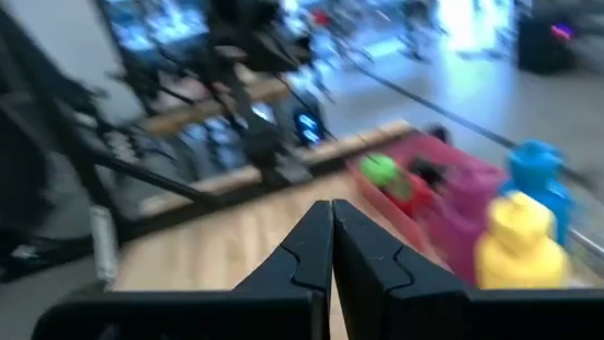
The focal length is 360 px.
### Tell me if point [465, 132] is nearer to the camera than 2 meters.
No

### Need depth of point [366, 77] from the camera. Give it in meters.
4.653 meters

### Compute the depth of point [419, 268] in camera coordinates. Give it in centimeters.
6.6 centimeters

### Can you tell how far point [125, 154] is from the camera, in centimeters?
186.2 centimeters

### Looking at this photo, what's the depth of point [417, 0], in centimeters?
490.0 centimeters

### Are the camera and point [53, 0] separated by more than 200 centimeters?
Yes

